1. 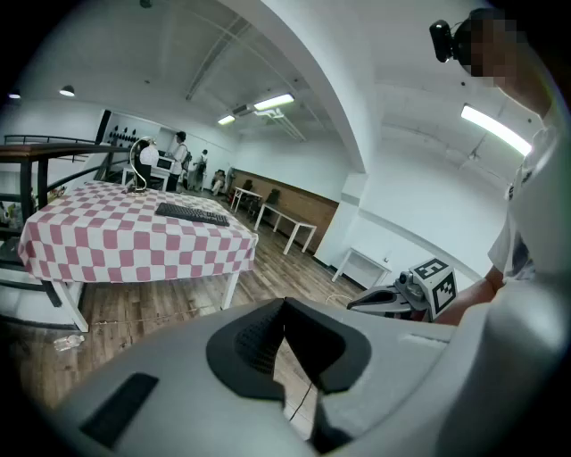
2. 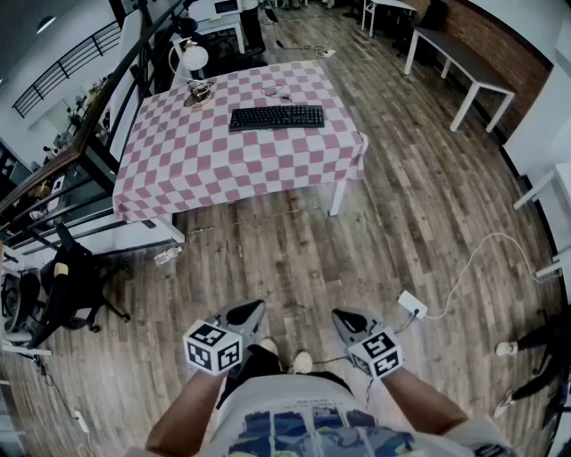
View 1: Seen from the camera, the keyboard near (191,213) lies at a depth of 0.77 metres.
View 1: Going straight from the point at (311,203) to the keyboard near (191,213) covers 3.29 metres.
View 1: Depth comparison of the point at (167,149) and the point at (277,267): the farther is the point at (167,149).
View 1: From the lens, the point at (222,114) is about 4.52 metres away.
